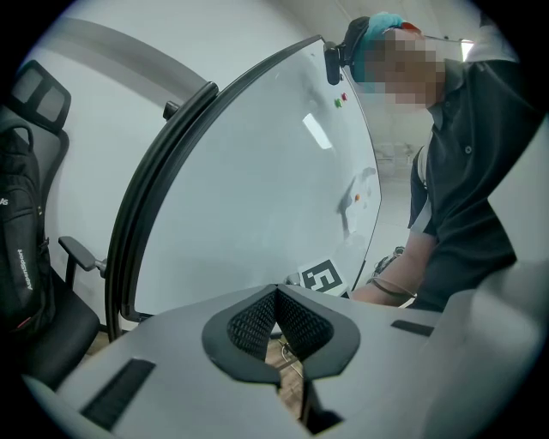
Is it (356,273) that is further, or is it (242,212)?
(356,273)

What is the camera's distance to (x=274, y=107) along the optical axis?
18.7 cm

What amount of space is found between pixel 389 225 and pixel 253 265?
2742 millimetres

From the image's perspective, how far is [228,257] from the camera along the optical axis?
0.194 metres

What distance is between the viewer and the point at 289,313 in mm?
84

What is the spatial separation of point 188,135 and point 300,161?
0.203 metres

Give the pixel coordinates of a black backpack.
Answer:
(19,249)

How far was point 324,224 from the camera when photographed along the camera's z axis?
1.159 feet

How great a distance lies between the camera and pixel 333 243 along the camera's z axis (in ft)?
1.363

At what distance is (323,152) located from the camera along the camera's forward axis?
294mm

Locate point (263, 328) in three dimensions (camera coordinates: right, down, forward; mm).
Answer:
(-8, 82, 80)

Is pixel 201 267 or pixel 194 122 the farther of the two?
pixel 201 267

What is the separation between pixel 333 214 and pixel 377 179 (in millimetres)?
699

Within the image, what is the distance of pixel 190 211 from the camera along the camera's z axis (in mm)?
148

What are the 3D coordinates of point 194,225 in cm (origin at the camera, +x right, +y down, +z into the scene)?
(-10.5, 0.8, 15.3)

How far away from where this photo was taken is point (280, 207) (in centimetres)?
23.9

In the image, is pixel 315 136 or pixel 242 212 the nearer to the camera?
pixel 242 212

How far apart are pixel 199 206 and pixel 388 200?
10.174ft
